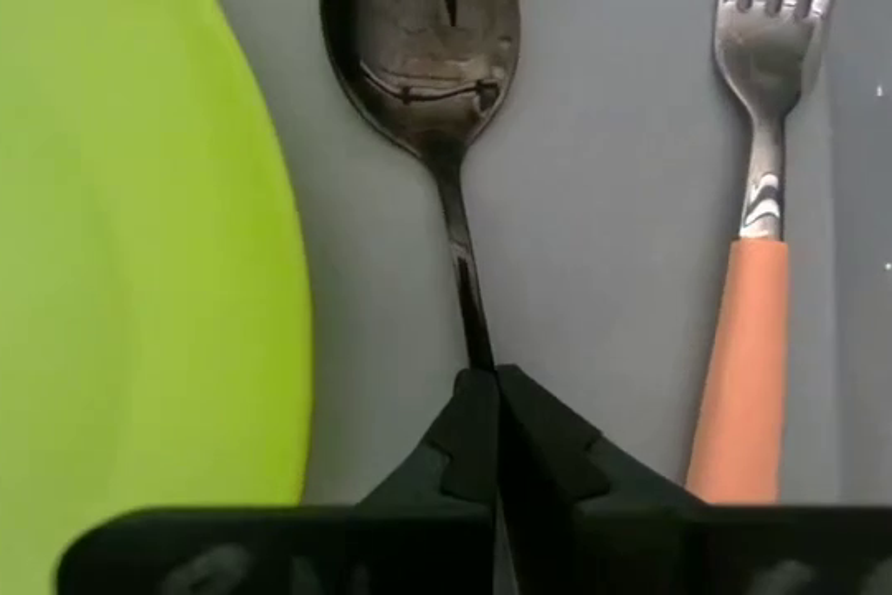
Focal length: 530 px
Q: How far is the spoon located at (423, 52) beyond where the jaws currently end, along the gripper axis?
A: Roughly 2.8 cm
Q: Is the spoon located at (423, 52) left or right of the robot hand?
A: Left
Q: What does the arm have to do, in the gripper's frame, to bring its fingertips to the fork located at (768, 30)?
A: Right by 5.9 cm / up by 6.9 cm / forward by 3.1 cm
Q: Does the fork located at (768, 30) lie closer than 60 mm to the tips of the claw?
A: No
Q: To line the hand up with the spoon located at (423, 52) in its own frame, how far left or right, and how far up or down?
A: Left by 1.6 cm / up by 6.4 cm
